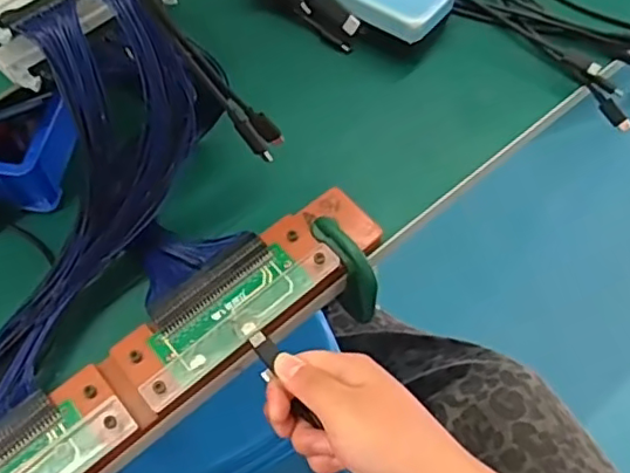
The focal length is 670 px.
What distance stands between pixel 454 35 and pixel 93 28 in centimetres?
28.0

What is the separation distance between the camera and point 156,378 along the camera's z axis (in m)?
0.37

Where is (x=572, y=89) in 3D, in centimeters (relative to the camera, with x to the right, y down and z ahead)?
(18.8, -10.8, 49.3)

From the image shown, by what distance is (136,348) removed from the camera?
0.39 metres

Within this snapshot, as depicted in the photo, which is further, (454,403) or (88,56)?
(454,403)

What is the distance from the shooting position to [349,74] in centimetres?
51.2

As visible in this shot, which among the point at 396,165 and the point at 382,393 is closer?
the point at 382,393

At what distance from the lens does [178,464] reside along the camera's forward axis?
0.67 m

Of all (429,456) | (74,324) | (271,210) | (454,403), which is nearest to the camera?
(429,456)

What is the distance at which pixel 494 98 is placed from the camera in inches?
19.41

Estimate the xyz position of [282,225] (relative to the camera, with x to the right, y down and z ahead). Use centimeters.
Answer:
(-2.1, -0.7, 42.8)

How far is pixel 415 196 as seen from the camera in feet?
1.55

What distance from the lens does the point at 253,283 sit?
16.03 inches

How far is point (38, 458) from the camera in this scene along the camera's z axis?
1.162ft

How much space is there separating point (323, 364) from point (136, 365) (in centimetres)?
10.7

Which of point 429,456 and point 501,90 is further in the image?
point 501,90

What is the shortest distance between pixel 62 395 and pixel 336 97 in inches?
11.19

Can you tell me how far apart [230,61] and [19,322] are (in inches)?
9.76

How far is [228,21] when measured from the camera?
51.6 cm

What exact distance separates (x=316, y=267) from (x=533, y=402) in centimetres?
29.5

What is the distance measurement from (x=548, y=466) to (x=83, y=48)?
461 mm

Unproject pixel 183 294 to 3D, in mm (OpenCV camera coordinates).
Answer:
(-78, 34, 397)

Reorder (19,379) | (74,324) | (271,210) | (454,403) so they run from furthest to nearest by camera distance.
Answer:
(454,403) > (271,210) > (74,324) > (19,379)
